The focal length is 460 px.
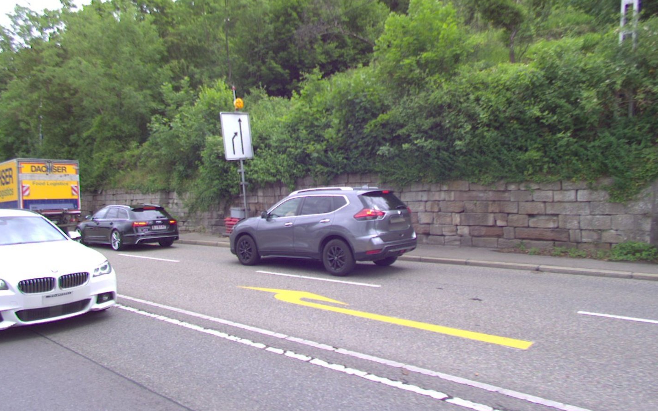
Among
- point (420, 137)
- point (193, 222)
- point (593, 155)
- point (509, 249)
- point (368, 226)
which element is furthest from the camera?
point (193, 222)

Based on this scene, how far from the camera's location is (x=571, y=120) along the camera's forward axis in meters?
10.1

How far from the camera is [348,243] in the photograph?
8.65 m

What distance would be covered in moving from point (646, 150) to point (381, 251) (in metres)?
5.80

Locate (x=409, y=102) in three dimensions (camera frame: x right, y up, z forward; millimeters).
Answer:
(2181, 2746, 12589)

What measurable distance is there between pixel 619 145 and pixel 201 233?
1469cm

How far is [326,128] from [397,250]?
693cm

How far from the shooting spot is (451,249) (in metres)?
11.4

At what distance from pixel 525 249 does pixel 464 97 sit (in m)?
4.02

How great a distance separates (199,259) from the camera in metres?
11.9

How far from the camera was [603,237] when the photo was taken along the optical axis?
390 inches

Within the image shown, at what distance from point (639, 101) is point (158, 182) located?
18.4m

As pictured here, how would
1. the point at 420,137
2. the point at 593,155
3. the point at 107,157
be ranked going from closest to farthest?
the point at 593,155 → the point at 420,137 → the point at 107,157

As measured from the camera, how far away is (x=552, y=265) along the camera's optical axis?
8.99 meters

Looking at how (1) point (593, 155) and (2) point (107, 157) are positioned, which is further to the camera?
(2) point (107, 157)

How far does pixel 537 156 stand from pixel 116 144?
2157cm

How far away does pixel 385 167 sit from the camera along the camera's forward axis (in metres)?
12.9

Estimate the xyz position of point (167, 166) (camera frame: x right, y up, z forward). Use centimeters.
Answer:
(-773, 180, 2165)

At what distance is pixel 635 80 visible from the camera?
32.0ft

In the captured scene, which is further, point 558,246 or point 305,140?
point 305,140

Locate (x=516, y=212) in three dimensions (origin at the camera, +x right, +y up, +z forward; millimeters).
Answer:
(4348, -150, 10856)

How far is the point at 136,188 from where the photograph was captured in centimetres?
2209

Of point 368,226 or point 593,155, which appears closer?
point 368,226
